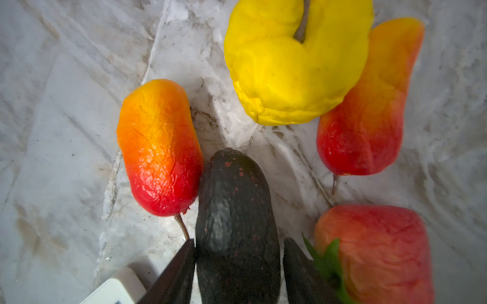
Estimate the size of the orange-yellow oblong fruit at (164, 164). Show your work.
True span: about 7.5 cm
Edge pixels: (143, 84), (177, 213)
Span in the image = sqrt((177 - 143)^2 + (213 - 84)^2) = 133 px
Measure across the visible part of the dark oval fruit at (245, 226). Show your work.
True span: about 4.2 cm
Edge pixels: (195, 228), (275, 225)
Span in the image = sqrt((275 - 195)^2 + (228 - 225)^2) = 80 px
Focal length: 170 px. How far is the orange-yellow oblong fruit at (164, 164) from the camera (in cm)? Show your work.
Distance = focal length * true span / span in the image = 170 * 7.5 / 133 = 9.6 cm
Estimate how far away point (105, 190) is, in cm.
13.6
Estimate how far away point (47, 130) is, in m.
0.141
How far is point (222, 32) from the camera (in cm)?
13.3
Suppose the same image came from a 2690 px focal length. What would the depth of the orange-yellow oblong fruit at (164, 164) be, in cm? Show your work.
Distance = focal length * true span / span in the image = 2690 * 7.5 / 133 = 151.7 cm
